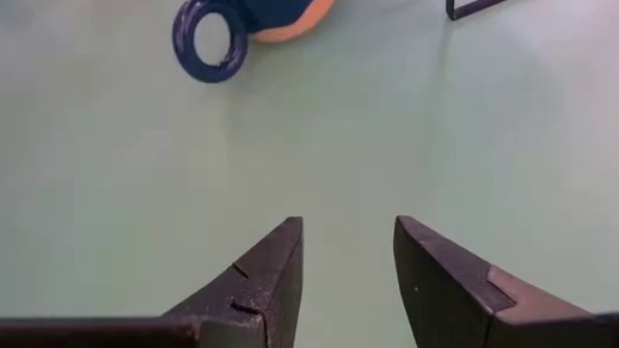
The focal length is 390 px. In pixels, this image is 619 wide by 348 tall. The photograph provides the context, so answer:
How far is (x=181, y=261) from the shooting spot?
26.6cm

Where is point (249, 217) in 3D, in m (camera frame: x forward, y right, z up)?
(0.268, -0.041, -0.030)

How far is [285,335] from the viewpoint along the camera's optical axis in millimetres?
76

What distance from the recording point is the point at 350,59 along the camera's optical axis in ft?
1.021

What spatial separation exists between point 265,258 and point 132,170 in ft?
0.903

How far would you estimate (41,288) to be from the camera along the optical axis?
285 millimetres

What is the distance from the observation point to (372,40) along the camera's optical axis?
1.035 feet

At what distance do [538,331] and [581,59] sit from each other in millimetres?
278

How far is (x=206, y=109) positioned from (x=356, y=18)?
0.492 ft

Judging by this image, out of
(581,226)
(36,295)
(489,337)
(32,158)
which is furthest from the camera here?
(32,158)

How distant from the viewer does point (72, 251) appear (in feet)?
0.963

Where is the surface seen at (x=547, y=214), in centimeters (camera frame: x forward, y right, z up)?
(21.6, 13.7, -2.3)

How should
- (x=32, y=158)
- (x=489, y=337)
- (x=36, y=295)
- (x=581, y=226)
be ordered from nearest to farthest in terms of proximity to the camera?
(x=489, y=337)
(x=581, y=226)
(x=36, y=295)
(x=32, y=158)

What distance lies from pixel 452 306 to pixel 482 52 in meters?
0.260

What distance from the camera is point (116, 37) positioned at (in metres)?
0.413

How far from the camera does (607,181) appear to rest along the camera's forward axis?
216 millimetres

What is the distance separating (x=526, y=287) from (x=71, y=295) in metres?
0.301

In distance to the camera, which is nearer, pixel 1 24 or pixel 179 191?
pixel 179 191

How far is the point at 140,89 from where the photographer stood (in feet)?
1.188

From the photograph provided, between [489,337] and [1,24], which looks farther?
[1,24]

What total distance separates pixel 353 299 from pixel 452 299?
0.524 ft

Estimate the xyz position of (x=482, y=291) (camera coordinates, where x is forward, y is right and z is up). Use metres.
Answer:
(0.065, 0.029, -0.020)

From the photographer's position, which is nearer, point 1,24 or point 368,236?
point 368,236
